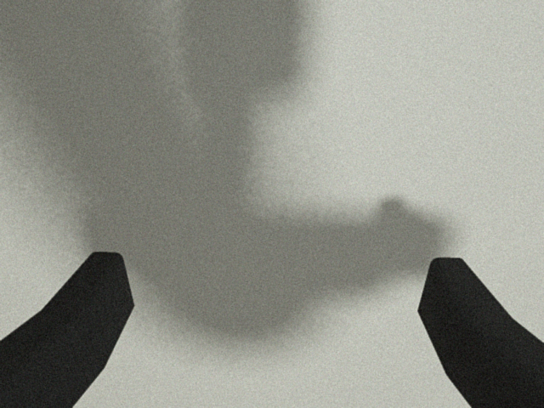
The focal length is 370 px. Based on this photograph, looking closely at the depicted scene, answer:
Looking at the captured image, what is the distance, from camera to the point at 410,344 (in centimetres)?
17.2

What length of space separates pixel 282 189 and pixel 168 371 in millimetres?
125

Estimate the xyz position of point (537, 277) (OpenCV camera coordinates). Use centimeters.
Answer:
(10.7, 3.0, 14.8)

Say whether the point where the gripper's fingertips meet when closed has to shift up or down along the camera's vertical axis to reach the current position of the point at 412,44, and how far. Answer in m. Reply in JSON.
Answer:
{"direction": "up", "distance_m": 0.068}

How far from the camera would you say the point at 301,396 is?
198 millimetres

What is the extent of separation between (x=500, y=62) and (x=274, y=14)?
0.068m

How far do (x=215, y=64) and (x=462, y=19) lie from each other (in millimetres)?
72

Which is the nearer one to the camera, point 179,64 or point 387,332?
point 179,64

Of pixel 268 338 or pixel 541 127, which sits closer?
pixel 541 127

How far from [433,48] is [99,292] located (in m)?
0.110

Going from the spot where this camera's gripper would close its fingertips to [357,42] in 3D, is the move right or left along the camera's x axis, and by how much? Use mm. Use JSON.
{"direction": "right", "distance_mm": 24}

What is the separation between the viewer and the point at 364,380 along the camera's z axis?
18.8cm

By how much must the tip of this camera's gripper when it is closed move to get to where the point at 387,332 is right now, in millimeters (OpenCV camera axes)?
(52, 38, 73)

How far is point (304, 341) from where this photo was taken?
175 millimetres

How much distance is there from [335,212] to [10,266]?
142 mm

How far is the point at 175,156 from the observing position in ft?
0.425

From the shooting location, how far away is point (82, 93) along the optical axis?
0.120 meters

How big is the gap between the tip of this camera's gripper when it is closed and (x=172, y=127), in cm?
6.5

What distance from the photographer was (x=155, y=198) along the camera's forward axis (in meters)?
0.139

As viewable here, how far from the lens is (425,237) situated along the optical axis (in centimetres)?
14.1

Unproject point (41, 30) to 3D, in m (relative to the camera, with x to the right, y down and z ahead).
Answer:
(-0.069, -0.052, 0.110)

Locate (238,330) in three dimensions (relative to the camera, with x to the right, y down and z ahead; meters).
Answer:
(-0.016, 0.060, 0.174)

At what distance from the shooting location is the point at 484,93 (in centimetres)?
11.3

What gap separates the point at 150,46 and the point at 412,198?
10.1cm
